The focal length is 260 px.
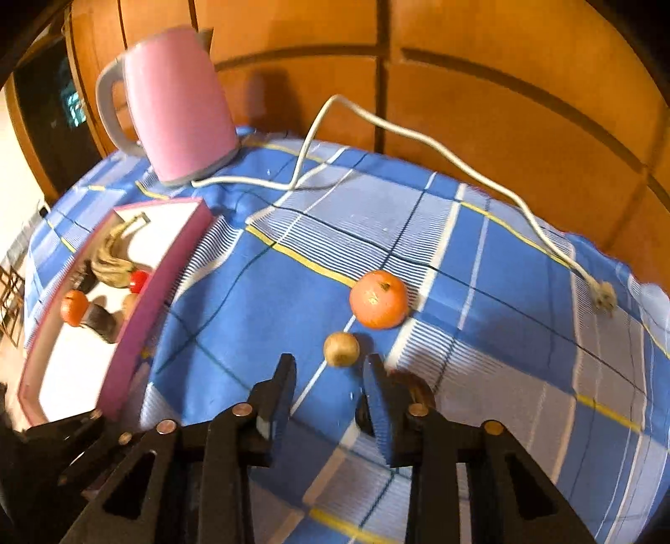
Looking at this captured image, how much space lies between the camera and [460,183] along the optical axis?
268 millimetres

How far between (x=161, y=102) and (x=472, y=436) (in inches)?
15.99

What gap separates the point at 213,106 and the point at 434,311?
13.92 inches

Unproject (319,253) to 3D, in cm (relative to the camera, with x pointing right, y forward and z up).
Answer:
(-0.9, 21.8, 3.3)

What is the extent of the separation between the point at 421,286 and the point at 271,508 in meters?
0.193

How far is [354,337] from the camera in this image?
16.1 centimetres

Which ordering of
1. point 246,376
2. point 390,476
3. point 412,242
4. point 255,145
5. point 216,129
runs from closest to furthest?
point 390,476, point 246,376, point 412,242, point 216,129, point 255,145

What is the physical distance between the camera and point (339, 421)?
146 millimetres

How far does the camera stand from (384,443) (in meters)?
0.072

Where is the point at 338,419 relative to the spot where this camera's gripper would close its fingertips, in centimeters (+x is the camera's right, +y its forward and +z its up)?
(0.4, 1.7, -4.2)

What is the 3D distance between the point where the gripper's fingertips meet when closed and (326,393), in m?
0.039

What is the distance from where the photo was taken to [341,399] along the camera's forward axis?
0.154 metres

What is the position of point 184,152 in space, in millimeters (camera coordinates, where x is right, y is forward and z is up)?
(-194, 267, 186)

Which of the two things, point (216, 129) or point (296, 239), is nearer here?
point (296, 239)

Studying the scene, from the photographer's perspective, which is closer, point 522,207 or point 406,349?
point 406,349

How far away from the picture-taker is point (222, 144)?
0.294m

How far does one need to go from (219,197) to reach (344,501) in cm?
31.0

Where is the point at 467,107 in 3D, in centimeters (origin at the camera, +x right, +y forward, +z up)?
(16.7, 21.8, 22.3)

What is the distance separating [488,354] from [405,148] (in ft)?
0.955

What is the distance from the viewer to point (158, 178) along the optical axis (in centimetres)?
33.2

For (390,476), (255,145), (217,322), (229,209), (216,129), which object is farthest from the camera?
(255,145)

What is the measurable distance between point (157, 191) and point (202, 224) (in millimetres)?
186

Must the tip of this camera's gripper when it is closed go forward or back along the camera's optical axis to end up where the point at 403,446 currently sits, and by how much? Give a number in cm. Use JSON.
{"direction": "back", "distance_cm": 6.3}

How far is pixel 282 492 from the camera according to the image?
119 millimetres

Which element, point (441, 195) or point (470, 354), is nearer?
point (470, 354)

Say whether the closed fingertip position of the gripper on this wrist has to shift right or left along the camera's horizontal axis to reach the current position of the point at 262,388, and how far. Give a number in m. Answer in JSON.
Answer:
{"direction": "left", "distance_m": 0.026}

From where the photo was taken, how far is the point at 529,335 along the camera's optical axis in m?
0.165
